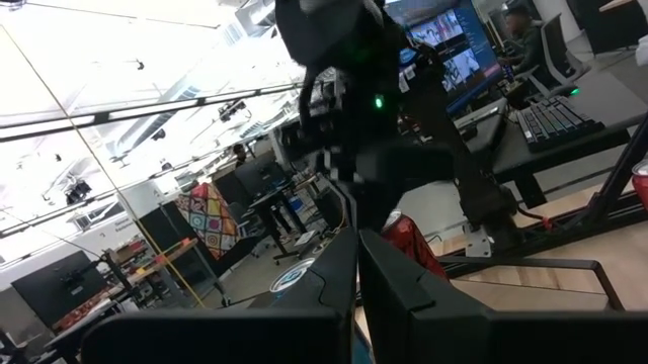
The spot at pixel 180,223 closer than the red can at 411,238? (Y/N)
N
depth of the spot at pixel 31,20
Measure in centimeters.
263.9 centimeters
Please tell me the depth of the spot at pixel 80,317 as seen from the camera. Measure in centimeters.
259.3 centimeters
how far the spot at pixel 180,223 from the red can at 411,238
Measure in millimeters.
5259 millimeters
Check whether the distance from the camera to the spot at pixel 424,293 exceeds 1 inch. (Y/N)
Y
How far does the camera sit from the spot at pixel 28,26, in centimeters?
265.0 centimeters
